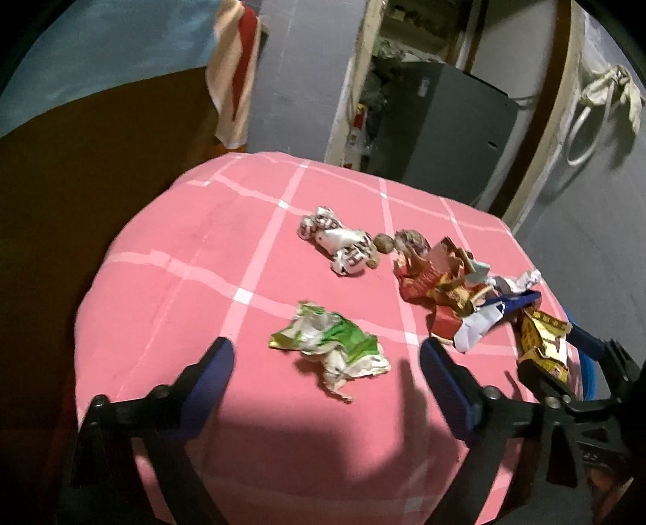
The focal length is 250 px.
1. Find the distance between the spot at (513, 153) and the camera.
83.2 centimetres
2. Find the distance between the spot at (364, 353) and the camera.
11.7 centimetres
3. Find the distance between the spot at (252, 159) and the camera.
26.0 centimetres
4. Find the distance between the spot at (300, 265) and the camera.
16.9 centimetres
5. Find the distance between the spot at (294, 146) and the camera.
58.4 centimetres
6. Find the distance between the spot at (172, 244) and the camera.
13.7 centimetres
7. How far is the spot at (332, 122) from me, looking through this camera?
54.5 centimetres
